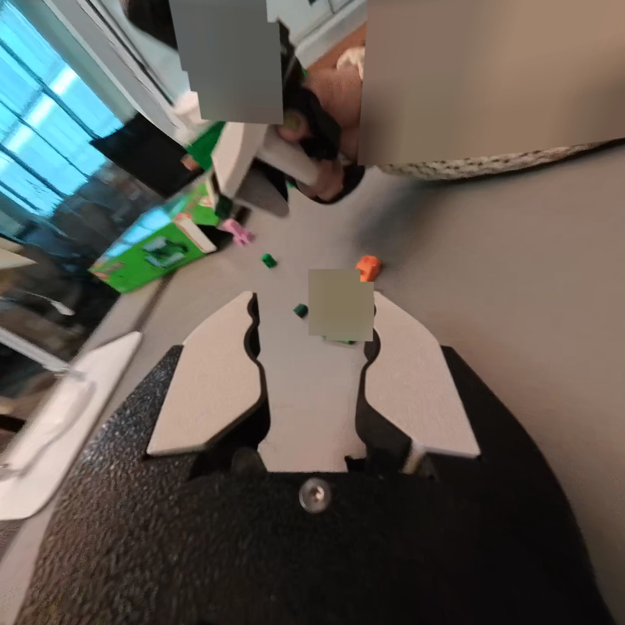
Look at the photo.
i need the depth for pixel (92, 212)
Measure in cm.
311.6 cm
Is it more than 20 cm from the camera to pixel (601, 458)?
No
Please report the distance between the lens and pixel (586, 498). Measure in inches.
3.8 in
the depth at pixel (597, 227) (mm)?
155 mm
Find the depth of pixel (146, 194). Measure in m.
3.513 m
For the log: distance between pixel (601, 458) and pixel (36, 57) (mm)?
5573 mm
